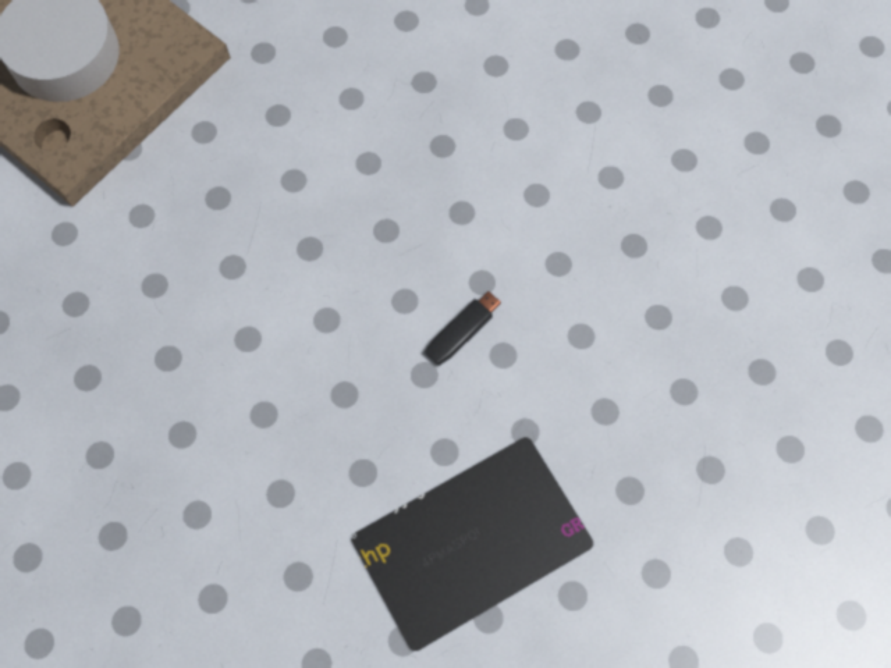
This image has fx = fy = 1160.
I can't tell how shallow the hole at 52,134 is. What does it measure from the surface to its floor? 11 mm
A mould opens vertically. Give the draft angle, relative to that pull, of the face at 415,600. 90 degrees
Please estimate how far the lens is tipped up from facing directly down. 20 degrees
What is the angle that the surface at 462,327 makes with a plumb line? 89 degrees
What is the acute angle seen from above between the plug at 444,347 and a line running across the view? 46 degrees
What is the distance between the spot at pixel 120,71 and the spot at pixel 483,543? 272 mm
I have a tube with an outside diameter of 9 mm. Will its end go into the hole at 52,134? Yes
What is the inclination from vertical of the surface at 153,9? 90 degrees
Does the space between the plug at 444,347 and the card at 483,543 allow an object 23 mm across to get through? Yes
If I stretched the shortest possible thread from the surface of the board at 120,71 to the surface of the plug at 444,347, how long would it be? 167 mm
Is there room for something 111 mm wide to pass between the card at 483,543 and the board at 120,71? Yes
